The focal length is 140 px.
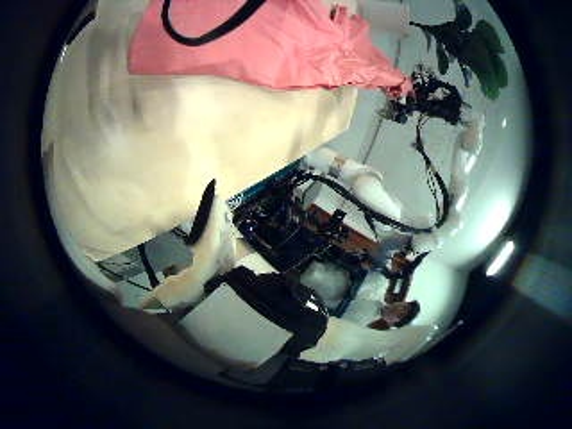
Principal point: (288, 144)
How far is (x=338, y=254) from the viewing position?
0.568 metres

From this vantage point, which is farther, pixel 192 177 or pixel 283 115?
pixel 283 115

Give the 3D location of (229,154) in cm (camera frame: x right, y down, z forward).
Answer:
(-10.6, 1.8, 23.3)

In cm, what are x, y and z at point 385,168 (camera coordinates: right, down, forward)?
(92.6, 23.0, 110.6)

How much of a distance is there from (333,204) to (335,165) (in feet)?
4.646

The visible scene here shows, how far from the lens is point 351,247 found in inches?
48.38

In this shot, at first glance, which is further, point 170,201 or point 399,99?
point 399,99

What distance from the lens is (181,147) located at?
0.160 metres

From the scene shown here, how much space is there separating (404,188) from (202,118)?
1.577m

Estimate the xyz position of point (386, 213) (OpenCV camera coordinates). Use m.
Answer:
(0.296, 0.206, 0.318)

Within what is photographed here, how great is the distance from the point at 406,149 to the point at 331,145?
0.745m

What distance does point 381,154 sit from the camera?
3.587 ft

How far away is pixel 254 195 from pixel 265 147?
21.8 cm

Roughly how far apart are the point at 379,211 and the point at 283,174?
0.352 meters

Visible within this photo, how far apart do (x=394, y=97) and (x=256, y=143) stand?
0.451m

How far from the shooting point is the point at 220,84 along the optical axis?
17.1 cm

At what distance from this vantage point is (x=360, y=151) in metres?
1.229

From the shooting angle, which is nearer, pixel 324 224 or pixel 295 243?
pixel 324 224

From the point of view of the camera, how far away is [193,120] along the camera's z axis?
162 millimetres

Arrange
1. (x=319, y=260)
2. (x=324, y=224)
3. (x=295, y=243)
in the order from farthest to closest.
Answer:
(x=295, y=243) → (x=319, y=260) → (x=324, y=224)

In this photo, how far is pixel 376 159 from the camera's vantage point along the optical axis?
114.2 centimetres

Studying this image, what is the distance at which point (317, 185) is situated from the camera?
1480 mm

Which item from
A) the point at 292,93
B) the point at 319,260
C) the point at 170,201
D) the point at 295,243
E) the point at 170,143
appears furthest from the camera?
the point at 295,243
